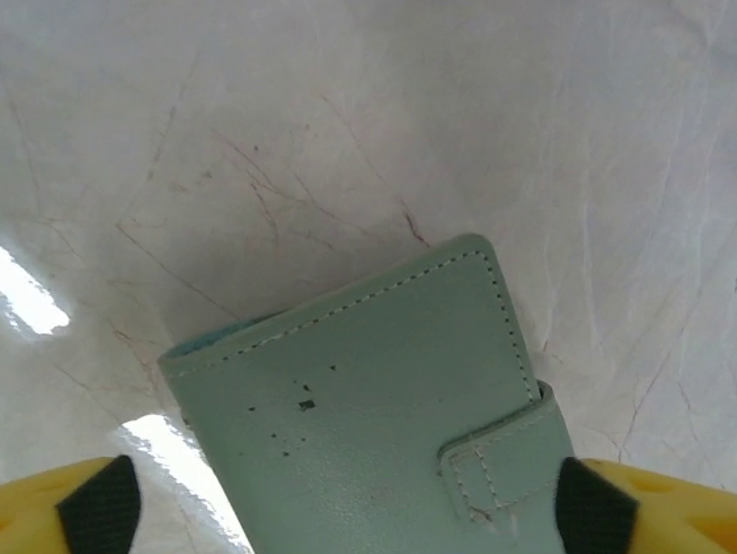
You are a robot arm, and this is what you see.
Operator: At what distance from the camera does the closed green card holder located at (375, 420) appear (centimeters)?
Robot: 11.0
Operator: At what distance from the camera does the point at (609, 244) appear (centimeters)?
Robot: 14.0
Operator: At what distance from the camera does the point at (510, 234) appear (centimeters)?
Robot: 13.1
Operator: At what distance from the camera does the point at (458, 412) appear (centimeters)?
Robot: 11.5
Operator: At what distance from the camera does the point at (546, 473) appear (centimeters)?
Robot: 12.5
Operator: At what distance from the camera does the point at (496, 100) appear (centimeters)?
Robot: 12.3
